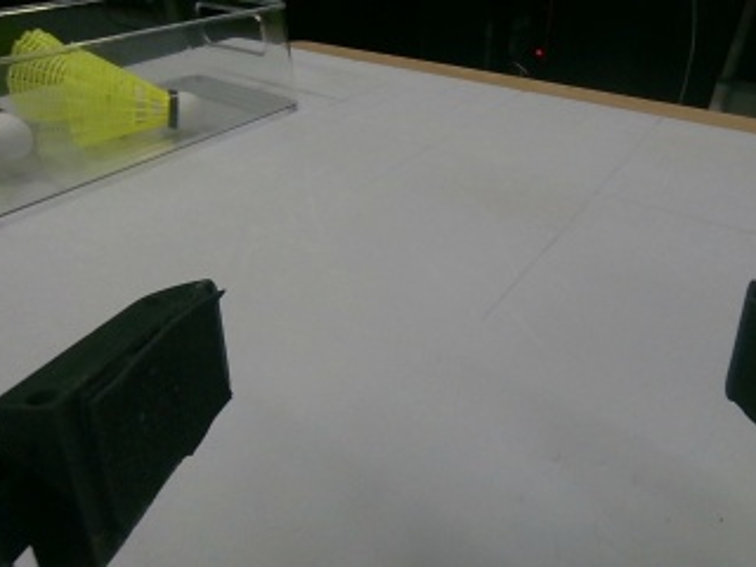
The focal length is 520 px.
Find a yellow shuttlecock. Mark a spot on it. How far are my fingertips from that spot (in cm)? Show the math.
Where the fingertips would meet: at (474, 313), depth ≈ 11.2 cm
Yellow shuttlecock: at (72, 88), depth ≈ 28.5 cm
Forward = object depth − fingertip depth = 28.5 − 11.2 = 17.3 cm
Right of the fingertips ≈ -21.1 cm
Down from the fingertips ≈ -11.5 cm
Total distance = √(forward² + right² + down²) = √(17.3² + (-21.1)² + (-11.5)²) = 29.6 cm
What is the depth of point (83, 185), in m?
0.308
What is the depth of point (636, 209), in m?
0.299
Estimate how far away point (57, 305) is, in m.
0.226
